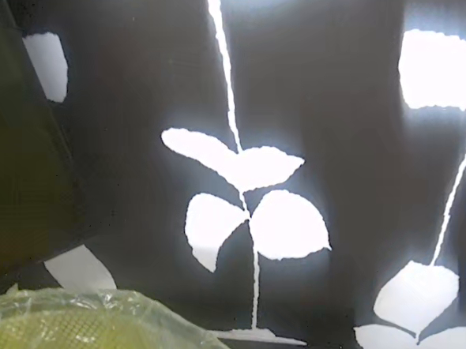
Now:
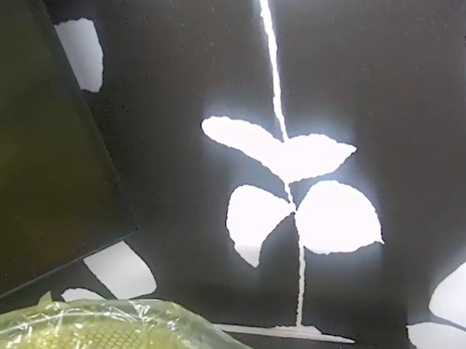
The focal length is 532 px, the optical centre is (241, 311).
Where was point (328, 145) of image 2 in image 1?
[279, 157]
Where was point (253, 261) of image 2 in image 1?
[210, 266]
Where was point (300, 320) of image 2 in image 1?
[255, 323]
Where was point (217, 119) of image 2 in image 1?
[176, 131]
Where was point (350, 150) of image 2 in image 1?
[299, 162]
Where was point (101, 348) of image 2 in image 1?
[66, 335]
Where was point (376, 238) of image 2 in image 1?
[324, 244]
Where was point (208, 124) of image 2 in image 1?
[167, 135]
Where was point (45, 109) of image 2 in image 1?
[13, 115]
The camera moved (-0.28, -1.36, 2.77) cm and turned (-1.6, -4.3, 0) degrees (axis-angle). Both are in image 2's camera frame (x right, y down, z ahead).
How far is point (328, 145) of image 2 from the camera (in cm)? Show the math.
Match in image 1: (279, 157)
Lens distortion: small, but non-square pixels can throw off triangulation
Depth ≈ 41.5 cm
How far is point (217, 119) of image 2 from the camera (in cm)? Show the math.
Match in image 1: (176, 131)
Lens distortion: small, but non-square pixels can throw off triangulation
Depth ≈ 41.8 cm
